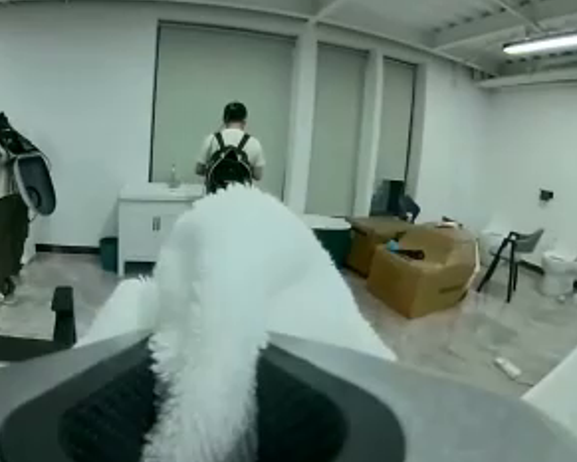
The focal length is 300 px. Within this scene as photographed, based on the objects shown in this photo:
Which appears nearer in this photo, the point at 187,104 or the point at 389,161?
the point at 187,104

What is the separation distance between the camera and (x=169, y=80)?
8.813 feet

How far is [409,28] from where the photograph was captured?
10.459 feet

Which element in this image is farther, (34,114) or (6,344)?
(34,114)

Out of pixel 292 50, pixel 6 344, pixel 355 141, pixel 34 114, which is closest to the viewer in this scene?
pixel 6 344

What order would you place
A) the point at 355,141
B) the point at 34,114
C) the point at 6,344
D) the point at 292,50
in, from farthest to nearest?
the point at 355,141 → the point at 292,50 → the point at 34,114 → the point at 6,344

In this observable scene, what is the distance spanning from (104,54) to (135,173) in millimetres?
1296

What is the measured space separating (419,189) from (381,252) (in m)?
1.673

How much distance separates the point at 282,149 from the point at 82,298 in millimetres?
2601

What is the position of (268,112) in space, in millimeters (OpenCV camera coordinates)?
(-186, -1338, 3230)

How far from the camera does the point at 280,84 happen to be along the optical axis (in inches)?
125.88

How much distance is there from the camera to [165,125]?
280.7cm

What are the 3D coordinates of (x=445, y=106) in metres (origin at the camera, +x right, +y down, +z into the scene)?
(2.234, -1.615, 3.887)

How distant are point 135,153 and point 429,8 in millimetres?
3500

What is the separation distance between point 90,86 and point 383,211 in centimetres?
395.3

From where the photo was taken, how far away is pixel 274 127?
331.4 cm

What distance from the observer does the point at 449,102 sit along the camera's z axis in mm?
3899

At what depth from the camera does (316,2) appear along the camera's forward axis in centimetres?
266.4

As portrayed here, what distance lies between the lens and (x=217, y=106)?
2.973 metres

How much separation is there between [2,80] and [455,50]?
5424 millimetres

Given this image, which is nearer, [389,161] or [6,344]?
[6,344]

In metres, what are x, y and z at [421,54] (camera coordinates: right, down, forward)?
(1.894, -2.242, 3.605)

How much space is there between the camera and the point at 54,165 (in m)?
2.338
